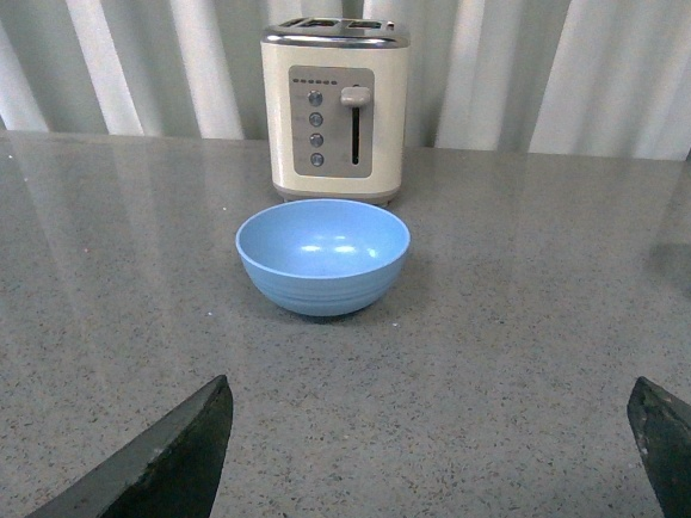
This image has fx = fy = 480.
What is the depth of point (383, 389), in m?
0.31
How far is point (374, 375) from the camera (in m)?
0.32
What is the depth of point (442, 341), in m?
0.35
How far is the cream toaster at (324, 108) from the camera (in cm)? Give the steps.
Physical size ≈ 14.1 cm
Edges: (267, 106), (404, 113)
Size in the image = √((404 − 267)² + (113 − 106)²) = 137 px
Distance from the camera = focal length × physical size ÷ size in the image = 480 × 14.1 ÷ 137 = 49.4 cm
